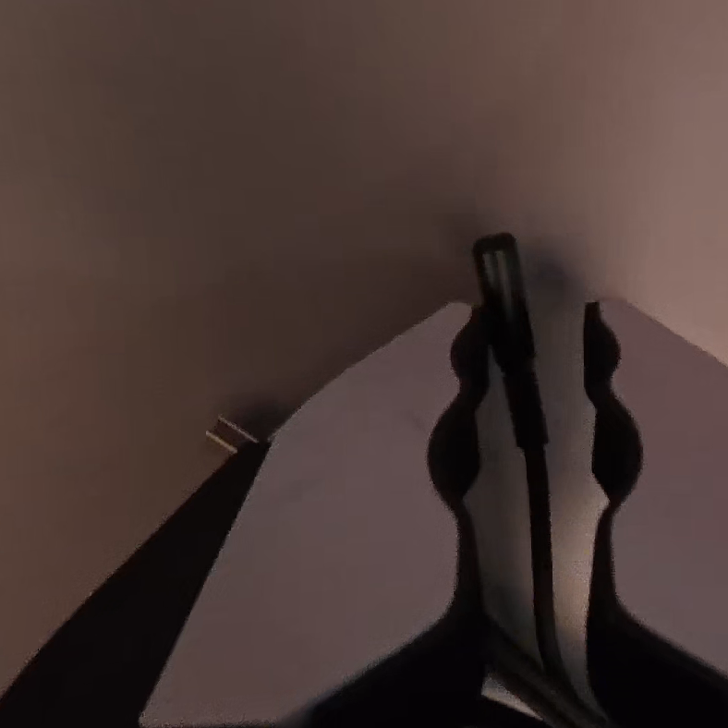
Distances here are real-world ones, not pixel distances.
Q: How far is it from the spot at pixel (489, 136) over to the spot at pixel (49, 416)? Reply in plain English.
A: Straight line: 101 millimeters.
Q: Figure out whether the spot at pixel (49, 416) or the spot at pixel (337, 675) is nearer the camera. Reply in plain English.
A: The closer one is the spot at pixel (337, 675).
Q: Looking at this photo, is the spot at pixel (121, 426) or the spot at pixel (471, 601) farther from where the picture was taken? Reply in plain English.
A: The more distant is the spot at pixel (121, 426).
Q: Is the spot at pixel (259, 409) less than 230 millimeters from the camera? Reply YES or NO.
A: YES
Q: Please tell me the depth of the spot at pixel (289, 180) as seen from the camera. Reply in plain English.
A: Estimated at 150 millimeters.
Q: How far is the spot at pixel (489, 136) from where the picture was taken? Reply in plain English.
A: The depth is 144 millimeters.
